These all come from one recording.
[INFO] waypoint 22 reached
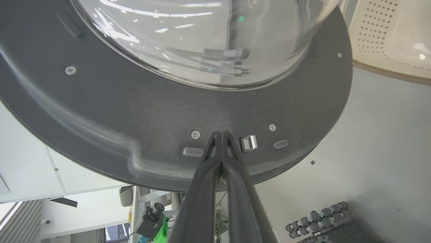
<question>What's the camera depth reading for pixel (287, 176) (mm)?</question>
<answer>Depth: 722 mm.</answer>
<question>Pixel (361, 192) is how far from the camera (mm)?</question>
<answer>Somewhere near 435 mm.</answer>
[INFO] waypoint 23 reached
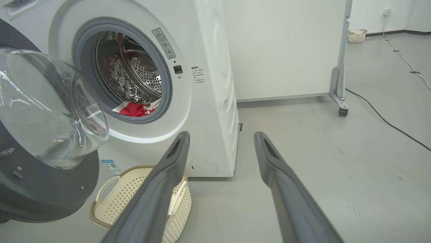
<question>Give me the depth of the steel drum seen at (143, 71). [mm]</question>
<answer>Somewhere near 791 mm.</answer>
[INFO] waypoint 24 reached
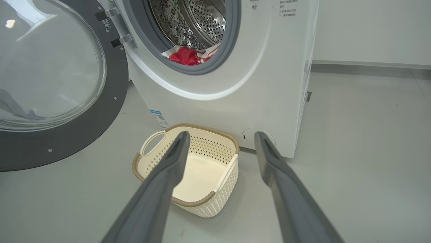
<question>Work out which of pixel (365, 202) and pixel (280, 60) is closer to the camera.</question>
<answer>Pixel (280, 60), I think.</answer>
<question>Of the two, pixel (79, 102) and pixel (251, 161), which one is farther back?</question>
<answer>Pixel (251, 161) sits farther back.</answer>
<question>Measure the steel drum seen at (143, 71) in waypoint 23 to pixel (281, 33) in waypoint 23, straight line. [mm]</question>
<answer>About 711 mm.</answer>
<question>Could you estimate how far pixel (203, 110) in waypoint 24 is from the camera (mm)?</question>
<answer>About 548 mm.</answer>
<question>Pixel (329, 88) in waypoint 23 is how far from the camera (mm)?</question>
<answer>Estimated at 978 mm.</answer>
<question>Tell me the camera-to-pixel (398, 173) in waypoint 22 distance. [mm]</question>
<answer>362 mm from the camera.</answer>
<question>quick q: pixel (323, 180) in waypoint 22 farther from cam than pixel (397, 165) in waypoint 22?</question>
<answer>yes</answer>
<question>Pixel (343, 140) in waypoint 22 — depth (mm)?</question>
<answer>I'd estimate 493 mm.</answer>
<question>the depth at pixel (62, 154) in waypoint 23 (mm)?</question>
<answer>331 mm, roughly.</answer>
